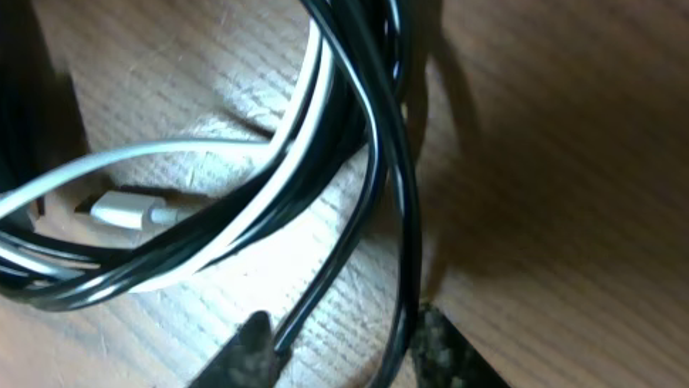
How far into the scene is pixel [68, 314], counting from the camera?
about 5.6 inches

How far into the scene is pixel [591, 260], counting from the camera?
about 4.0 inches

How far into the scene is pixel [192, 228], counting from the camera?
about 4.2 inches

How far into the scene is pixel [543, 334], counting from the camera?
about 4.3 inches

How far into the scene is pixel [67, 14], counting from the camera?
about 4.4 inches

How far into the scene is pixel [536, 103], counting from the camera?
about 3.7 inches

